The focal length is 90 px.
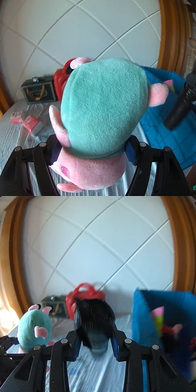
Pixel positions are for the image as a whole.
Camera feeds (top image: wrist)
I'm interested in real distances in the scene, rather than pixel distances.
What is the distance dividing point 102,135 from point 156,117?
346mm

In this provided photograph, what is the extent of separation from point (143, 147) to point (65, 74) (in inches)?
21.81

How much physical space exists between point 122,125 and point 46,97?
66.4cm

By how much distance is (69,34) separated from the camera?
1.699ft

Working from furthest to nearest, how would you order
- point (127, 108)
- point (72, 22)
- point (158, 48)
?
point (158, 48), point (72, 22), point (127, 108)

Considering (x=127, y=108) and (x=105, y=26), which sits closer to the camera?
(x=127, y=108)

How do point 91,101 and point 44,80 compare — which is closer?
point 91,101

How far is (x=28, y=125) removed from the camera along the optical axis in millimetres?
384

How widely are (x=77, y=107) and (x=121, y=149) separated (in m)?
0.067

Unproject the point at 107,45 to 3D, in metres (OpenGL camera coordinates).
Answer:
(0.073, 0.378, -0.592)

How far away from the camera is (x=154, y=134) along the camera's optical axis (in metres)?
0.329

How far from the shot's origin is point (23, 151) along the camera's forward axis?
0.055 metres

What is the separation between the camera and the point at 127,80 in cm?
7.1

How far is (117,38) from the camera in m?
0.560

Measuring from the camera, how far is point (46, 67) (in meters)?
0.602

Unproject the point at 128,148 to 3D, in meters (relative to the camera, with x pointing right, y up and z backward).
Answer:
(0.033, -0.053, -0.084)

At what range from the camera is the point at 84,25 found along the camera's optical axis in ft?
1.622
